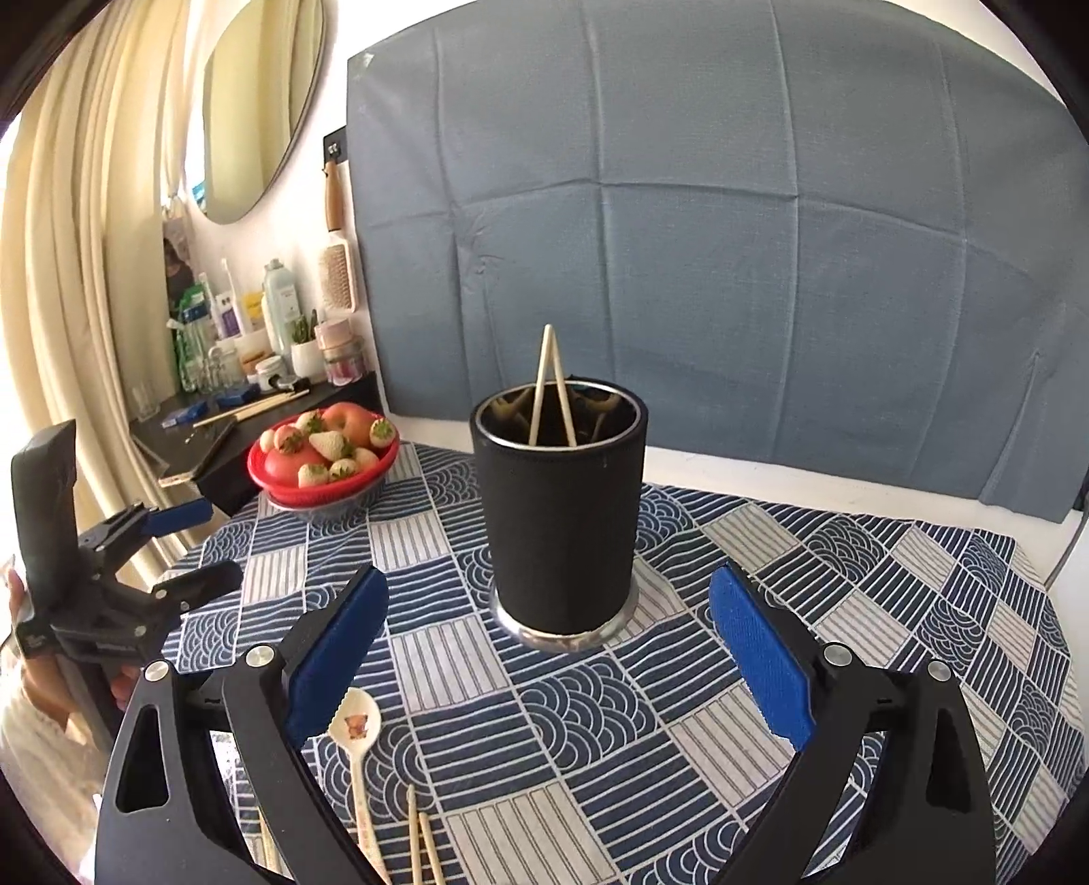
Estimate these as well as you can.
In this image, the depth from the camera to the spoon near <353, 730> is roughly 8.4 inches.
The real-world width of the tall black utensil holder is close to 3.7 inches.
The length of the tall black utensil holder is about 7.5 inches.
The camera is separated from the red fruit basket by 14.0 inches.
